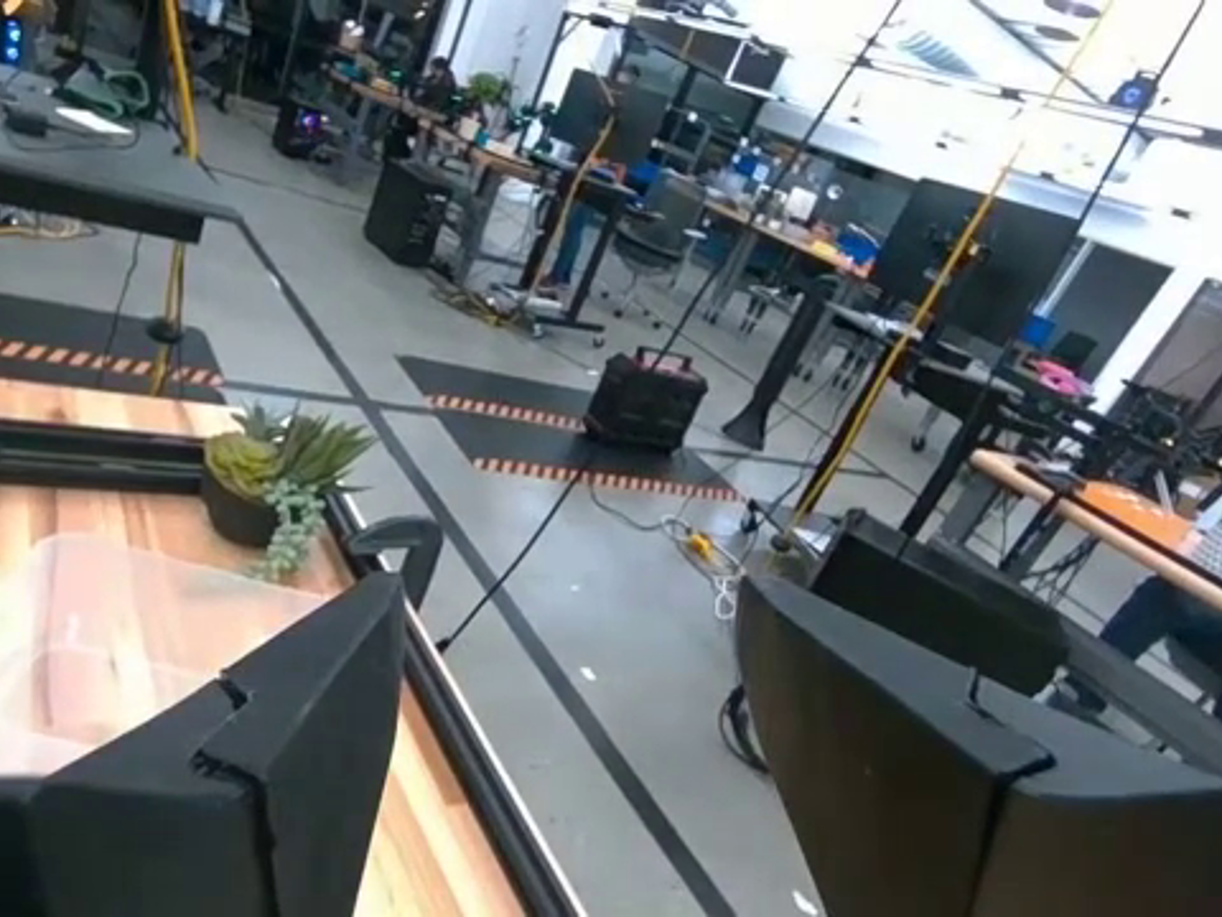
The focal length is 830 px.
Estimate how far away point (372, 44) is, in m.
5.37
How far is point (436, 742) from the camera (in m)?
0.59
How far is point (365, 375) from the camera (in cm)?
347.9
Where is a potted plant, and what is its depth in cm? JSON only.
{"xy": [281, 462], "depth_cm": 69.1}
